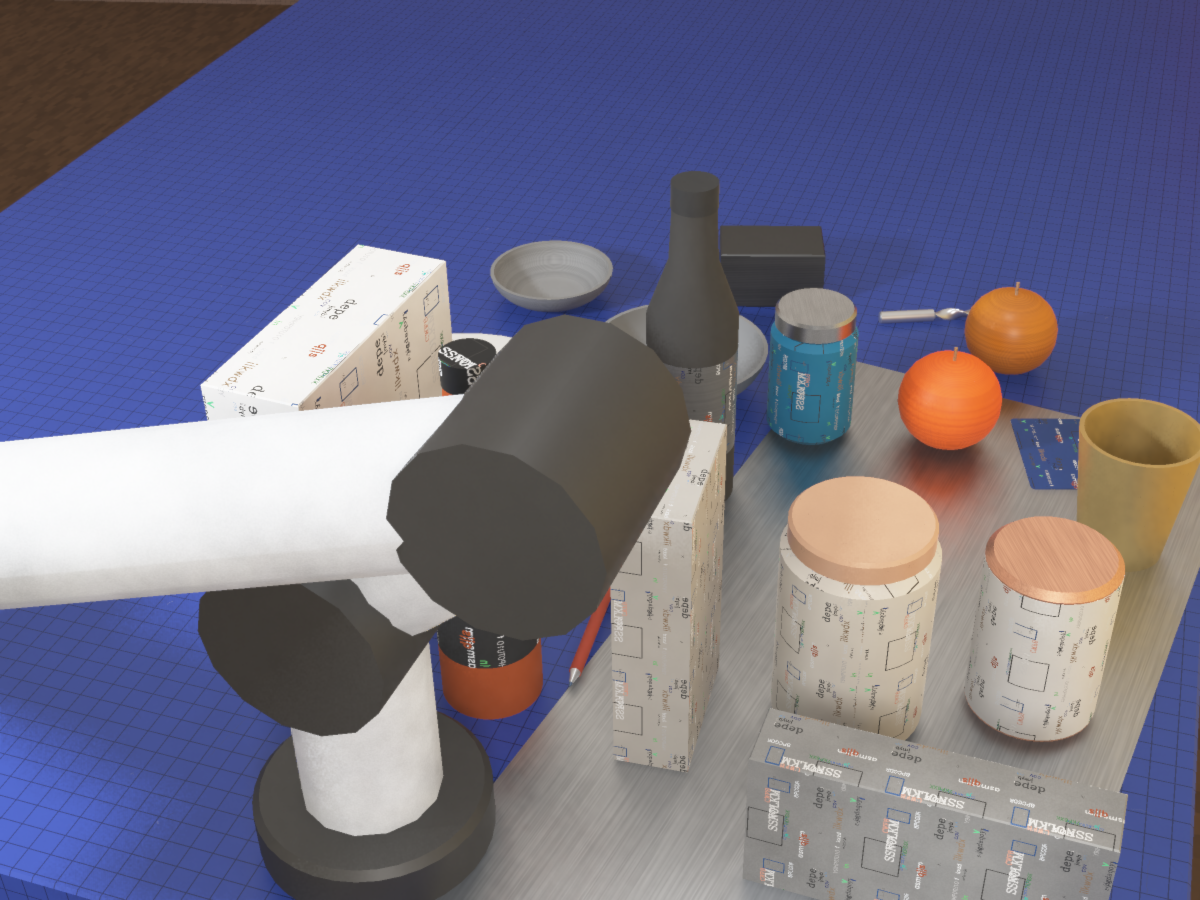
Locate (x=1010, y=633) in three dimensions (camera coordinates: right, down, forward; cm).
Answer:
(22.2, 9.9, 86.1)

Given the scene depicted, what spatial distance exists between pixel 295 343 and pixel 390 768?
0.800 feet

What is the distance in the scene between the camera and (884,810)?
0.76 meters

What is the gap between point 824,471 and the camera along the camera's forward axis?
111.5 centimetres

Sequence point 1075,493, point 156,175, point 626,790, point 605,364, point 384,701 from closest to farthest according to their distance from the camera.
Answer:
point 605,364
point 384,701
point 626,790
point 1075,493
point 156,175

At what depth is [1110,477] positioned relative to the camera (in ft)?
3.21

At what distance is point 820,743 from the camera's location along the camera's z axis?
77.9 centimetres

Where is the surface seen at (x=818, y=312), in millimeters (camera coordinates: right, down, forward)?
(151, -95, 1098)

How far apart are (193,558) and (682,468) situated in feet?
0.87

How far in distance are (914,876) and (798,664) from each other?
5.35 inches

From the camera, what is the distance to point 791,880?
2.659 ft

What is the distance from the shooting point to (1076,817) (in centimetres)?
73.8

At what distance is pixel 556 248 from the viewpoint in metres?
1.35

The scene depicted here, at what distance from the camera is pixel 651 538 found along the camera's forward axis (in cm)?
79.5

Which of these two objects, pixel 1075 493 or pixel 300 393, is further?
pixel 1075 493

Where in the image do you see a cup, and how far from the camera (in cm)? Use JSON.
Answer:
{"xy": [1131, 488], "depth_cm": 97.3}

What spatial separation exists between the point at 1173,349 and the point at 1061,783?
587mm

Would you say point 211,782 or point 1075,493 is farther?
point 1075,493

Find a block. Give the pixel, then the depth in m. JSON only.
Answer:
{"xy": [771, 261], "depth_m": 1.281}
